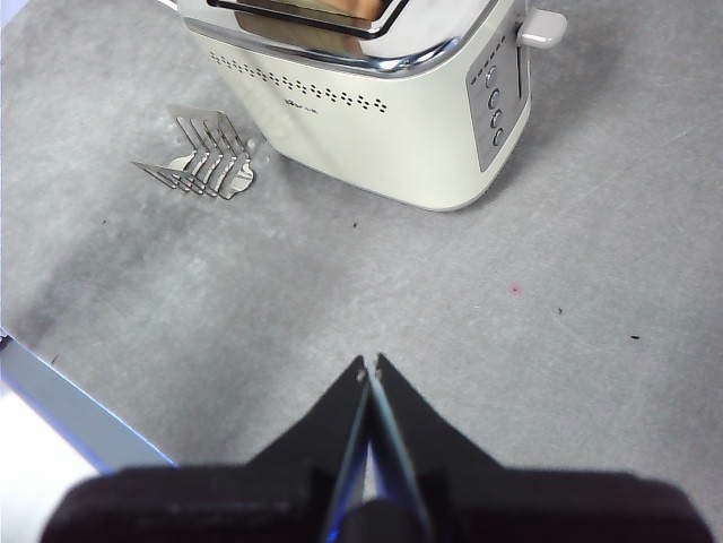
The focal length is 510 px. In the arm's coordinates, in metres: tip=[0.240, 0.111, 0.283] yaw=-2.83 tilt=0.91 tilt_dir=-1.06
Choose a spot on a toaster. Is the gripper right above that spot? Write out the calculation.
Toaster: at (398, 96)
Going straight down, the gripper lands at: (461, 503)
Gap right in the picture ≈ -0.009 m
Gap up in the picture ≈ 0.215 m
Picture right, in the arm's axes = (cos(yaw), sin(yaw)) = (cos(-2.83), sin(-2.83)) = (-0.952, -0.307)
Picture up, in the arm's axes = (-sin(yaw), cos(yaw)) = (0.307, -0.952)
Move = gap right × picture right + gap up × picture up = -0.009 × (-0.952, -0.307) + 0.215 × (0.307, -0.952) = (0.075, -0.202) m
New position = tip + move = (0.240, 0.111) + (0.075, -0.202) = (0.315, -0.091) m
Length of the move = √(0.075² + (-0.202)²) = 0.215 m
Lined up (within 0.02 m)? 0.215 ≥ 0.02, so no
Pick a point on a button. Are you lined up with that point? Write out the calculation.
Button: at (490, 78)
Going straight down, the gripper lands at: (461, 503)
Gap right in the picture ≈ 0.050 m
Gap up in the picture ≈ 0.244 m
Picture right, in the arm's axes = (cos(yaw), sin(yaw)) = (cos(-2.83), sin(-2.83)) = (-0.952, -0.307)
Picture up, in the arm's axes = (-sin(yaw), cos(yaw)) = (0.307, -0.952)
Move = gap right × picture right + gap up × picture up = 0.050 × (-0.952, -0.307) + 0.244 × (0.307, -0.952) = (0.027, -0.248) m
New position = tip + move = (0.240, 0.111) + (0.027, -0.248) = (0.267, -0.137) m
Length of the move = √(0.027² + (-0.248)²) = 0.249 m
Lined up (within 0.02 m)? 0.249 ≥ 0.02, so no
